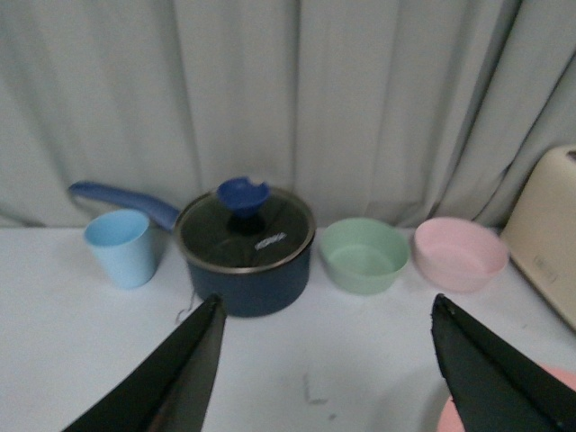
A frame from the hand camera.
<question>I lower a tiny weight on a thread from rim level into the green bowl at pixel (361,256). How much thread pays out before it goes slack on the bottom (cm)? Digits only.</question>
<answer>4.6</answer>
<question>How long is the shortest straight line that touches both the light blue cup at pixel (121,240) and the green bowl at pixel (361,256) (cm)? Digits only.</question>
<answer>22.1</answer>
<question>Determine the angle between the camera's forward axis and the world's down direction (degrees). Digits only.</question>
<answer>54</answer>
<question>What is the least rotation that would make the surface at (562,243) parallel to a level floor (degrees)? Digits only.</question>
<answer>88</answer>
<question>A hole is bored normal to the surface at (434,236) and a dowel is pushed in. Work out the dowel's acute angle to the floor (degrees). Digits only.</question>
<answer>27</answer>
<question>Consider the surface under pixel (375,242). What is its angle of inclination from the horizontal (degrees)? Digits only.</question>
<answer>61</answer>
